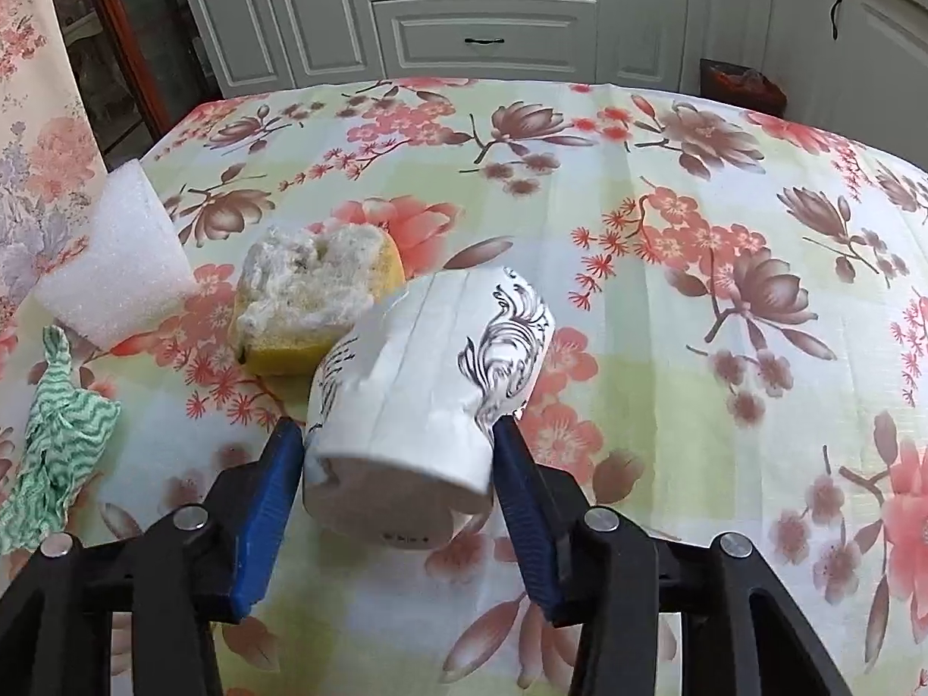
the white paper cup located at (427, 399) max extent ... 81 mm.
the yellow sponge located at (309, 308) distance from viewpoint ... 159 mm.
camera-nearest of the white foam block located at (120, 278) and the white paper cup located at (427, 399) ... The white paper cup.
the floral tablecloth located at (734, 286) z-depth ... 164 mm.
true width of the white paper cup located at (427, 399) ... 47 mm.
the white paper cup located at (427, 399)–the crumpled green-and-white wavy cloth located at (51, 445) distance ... 146 mm.
